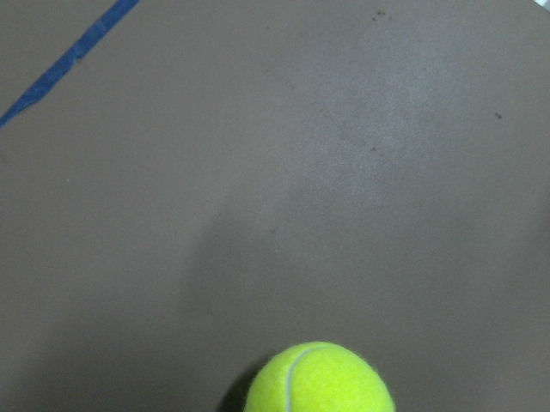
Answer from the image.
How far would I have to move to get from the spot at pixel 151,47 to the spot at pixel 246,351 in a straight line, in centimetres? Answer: They're about 18.7 cm apart.
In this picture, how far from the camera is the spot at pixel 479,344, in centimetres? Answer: Looks like 23.1 cm.
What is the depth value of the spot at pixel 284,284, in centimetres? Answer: I'd estimate 22.6 cm.
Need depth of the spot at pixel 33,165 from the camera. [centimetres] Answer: Estimated at 22.4 cm.
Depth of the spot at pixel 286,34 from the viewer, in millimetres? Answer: The spot at pixel 286,34 sits about 250 mm away.
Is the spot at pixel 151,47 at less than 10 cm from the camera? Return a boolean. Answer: false
